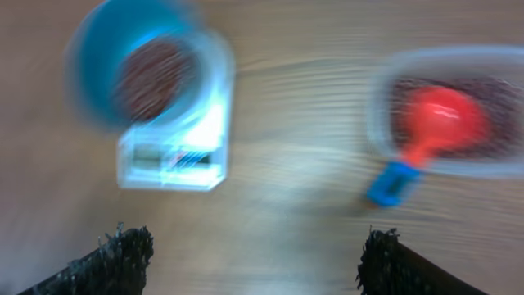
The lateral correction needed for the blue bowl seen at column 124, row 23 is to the left.
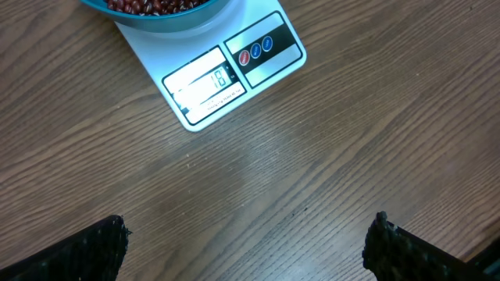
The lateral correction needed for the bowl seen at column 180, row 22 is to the left.
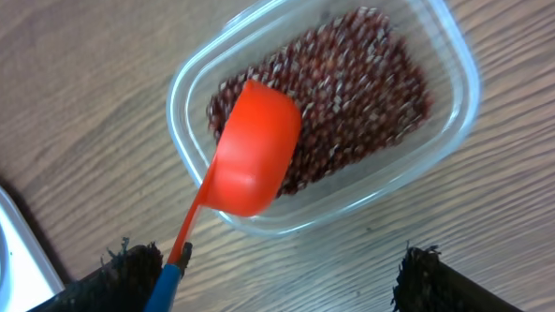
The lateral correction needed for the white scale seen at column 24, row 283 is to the left.
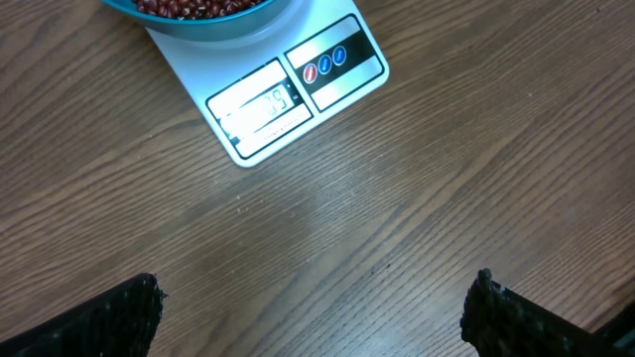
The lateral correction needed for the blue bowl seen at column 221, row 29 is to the left.
